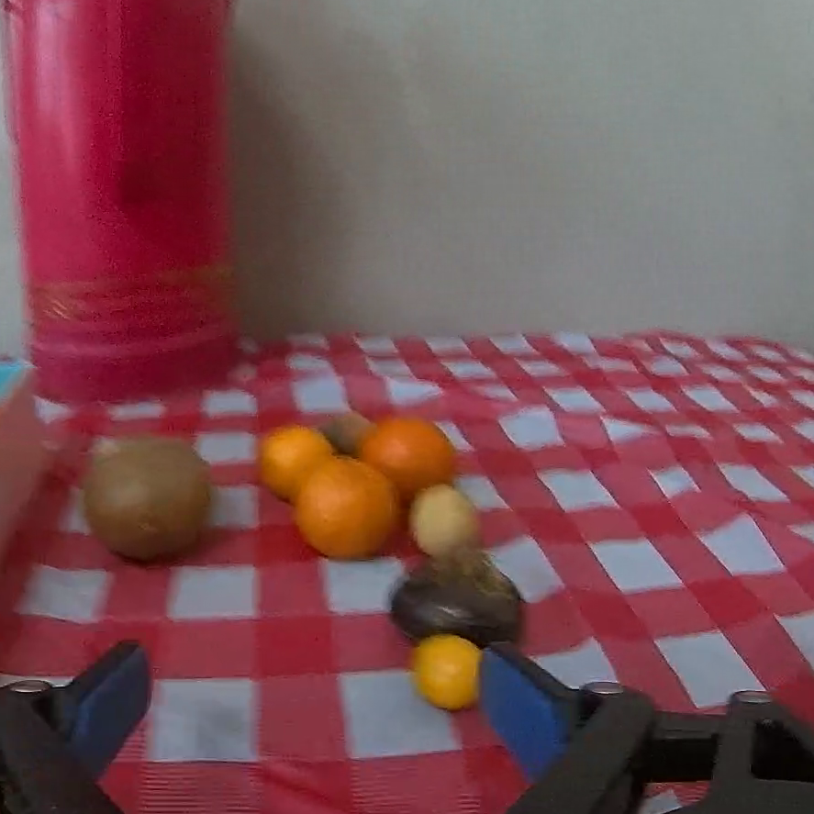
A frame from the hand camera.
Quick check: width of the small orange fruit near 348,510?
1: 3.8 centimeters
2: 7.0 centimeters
1
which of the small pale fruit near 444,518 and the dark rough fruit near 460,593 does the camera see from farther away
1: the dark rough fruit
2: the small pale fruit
2
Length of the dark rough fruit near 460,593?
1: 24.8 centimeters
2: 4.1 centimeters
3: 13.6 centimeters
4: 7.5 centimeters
2
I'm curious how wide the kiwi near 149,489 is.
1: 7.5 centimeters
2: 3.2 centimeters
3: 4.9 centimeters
3
